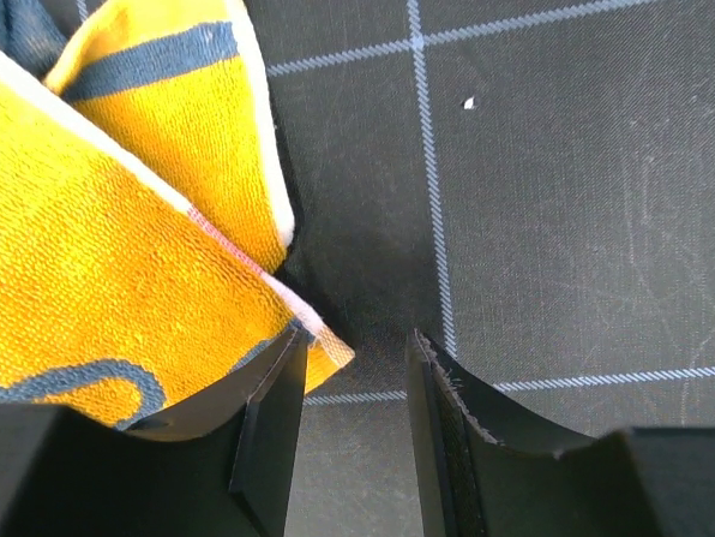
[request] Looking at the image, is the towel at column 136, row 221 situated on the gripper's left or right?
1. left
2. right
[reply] 1.
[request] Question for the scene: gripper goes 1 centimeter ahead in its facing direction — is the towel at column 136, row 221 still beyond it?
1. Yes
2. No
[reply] 1.
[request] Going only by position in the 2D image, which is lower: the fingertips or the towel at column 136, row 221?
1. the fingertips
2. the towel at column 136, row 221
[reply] 1.
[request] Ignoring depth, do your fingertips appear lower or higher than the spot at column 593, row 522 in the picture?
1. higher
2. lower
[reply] 1.
